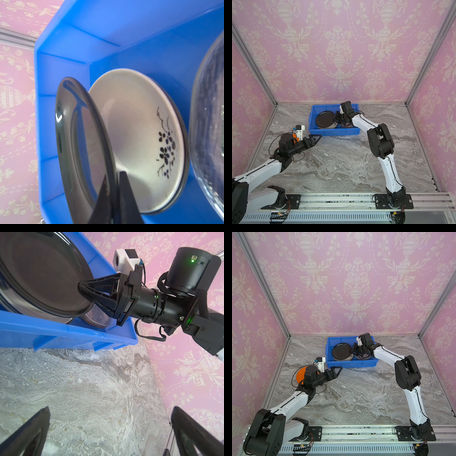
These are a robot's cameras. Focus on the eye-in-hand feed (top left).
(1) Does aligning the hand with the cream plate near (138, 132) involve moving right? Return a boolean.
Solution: True
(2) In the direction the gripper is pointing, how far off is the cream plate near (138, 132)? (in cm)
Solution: 6.4cm ahead.
